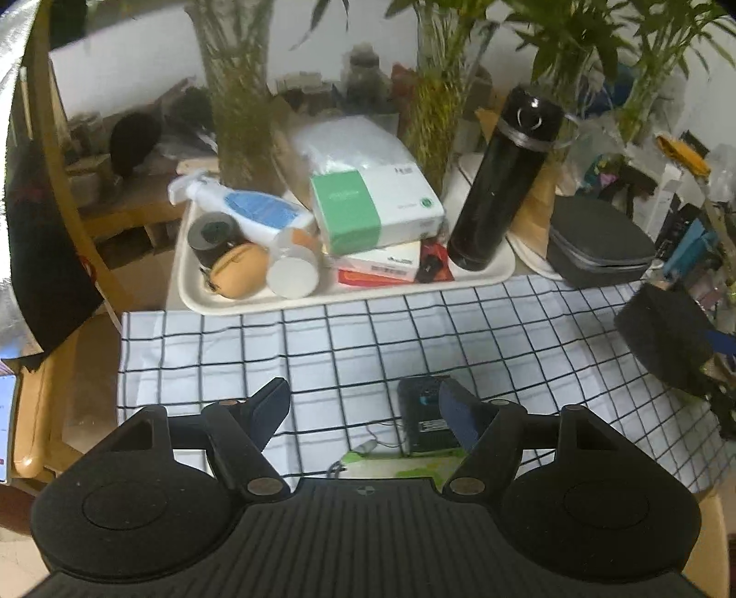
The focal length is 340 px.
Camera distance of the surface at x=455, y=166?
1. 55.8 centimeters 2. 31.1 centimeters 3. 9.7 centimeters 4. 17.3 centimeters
1
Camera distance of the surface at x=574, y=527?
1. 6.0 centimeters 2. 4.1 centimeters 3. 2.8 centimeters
2
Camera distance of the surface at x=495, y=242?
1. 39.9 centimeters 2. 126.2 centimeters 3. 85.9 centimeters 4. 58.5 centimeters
1
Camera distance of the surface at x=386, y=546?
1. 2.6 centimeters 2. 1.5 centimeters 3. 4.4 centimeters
3
